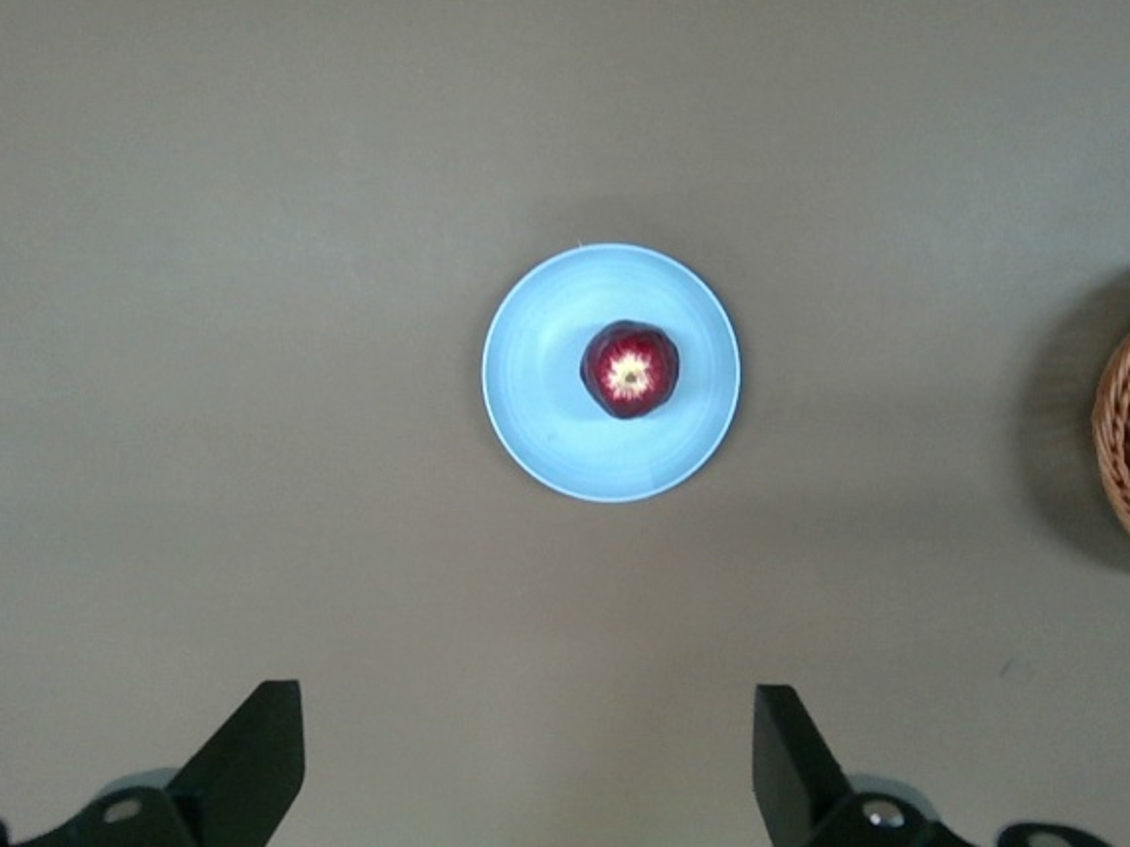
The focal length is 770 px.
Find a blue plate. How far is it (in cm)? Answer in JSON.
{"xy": [590, 456], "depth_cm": 62.0}
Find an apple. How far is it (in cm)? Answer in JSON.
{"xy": [630, 371], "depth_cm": 53.1}
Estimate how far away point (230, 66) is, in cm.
59.3
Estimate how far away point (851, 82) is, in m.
0.57
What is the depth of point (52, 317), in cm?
63.7
